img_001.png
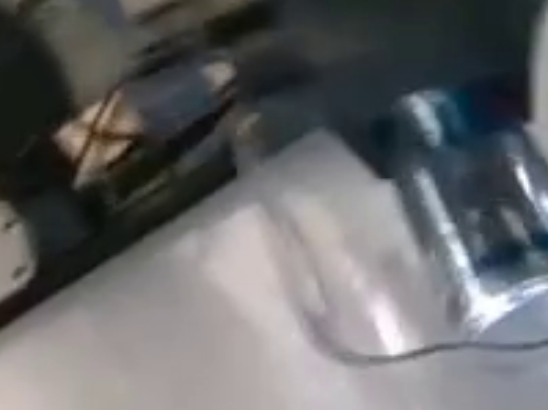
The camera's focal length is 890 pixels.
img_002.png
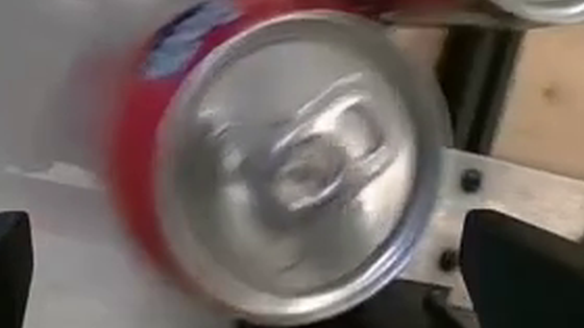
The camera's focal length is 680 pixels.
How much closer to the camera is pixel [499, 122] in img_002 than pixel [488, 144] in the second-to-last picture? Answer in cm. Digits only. 5.5
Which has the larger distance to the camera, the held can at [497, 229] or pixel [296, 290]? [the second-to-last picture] pixel [296, 290]
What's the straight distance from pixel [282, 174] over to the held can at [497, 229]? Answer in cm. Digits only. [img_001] 22.7
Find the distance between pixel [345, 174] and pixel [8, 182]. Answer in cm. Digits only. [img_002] 13.7
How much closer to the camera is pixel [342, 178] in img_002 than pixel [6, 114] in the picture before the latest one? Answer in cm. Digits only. 34.0
